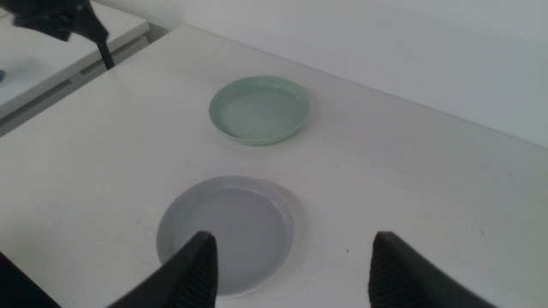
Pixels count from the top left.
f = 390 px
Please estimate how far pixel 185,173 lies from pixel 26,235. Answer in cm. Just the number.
24
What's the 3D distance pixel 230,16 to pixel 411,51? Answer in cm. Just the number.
40
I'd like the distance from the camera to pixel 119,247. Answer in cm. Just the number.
53
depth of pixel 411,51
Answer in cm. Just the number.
64
